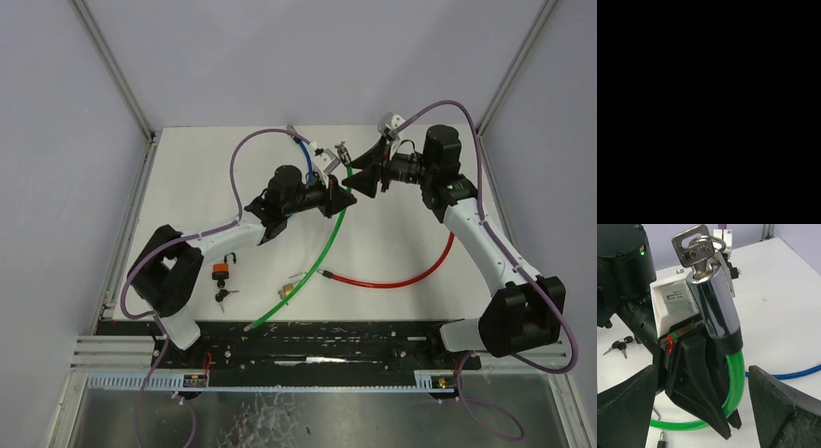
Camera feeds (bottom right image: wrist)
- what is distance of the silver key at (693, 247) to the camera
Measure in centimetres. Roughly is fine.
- about 12 cm
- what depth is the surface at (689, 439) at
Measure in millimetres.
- about 414 mm
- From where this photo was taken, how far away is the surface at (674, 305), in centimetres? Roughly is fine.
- about 17 cm
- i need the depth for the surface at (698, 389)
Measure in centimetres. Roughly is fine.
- about 20 cm
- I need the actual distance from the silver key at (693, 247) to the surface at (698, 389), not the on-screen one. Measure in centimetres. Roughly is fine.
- about 13 cm
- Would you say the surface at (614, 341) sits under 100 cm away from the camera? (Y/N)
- Y
